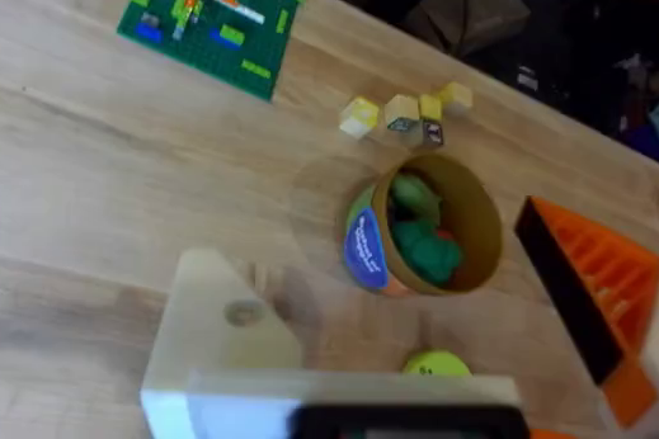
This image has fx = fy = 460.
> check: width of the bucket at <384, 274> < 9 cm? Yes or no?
no
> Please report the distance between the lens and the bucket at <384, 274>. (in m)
Roughly 0.419 m from the viewpoint.
